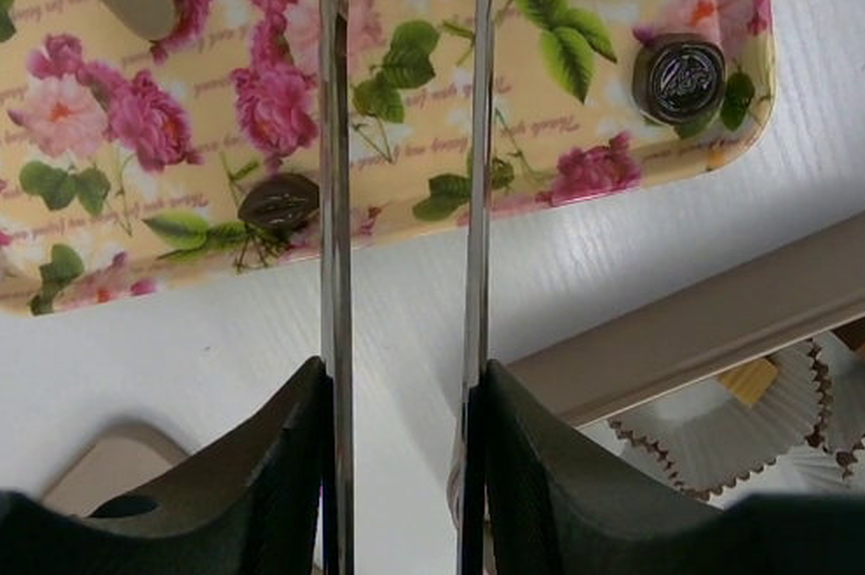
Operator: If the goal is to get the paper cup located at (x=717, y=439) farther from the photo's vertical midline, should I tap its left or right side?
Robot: Left.
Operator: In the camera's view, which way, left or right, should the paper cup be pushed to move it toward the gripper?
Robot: Left.
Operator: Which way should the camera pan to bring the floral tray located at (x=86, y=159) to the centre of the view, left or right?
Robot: Left.
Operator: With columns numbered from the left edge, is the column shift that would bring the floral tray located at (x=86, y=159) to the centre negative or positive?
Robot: Positive.
